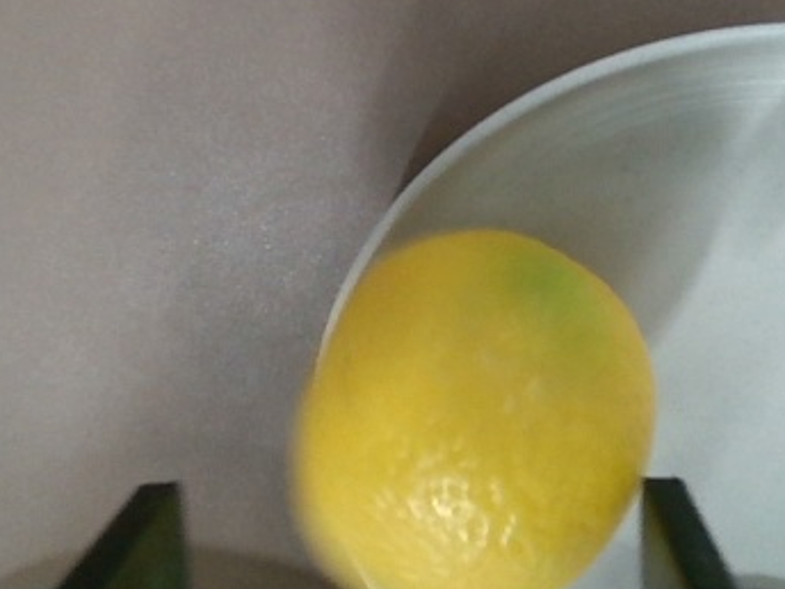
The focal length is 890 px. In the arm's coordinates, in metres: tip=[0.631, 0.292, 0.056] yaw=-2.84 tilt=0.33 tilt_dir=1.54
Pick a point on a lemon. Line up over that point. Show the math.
Lemon: pixel (475, 425)
Going straight down, the gripper lands at: (415, 501)
Error right in the image: about 0.012 m
Error up in the image: about 0.022 m
Image right, in the arm's axes = (cos(yaw), sin(yaw)) = (cos(-2.84), sin(-2.84)) = (-0.955, -0.297)
Image up, in the arm's axes = (-sin(yaw), cos(yaw)) = (0.297, -0.955)
Move = error right * image right + error up * image up = 0.012 * (-0.955, -0.297) + 0.022 * (0.297, -0.955) = (-0.005, -0.025) m
New position = tip + move = (0.631, 0.292) + (-0.005, -0.025) = (0.626, 0.267) m
Distance to move = sqrt((-0.005)^2 + (-0.025)^2) = 0.025 m
Already lined up (within 0.02 m)? 0.025 >= 0.02, so no
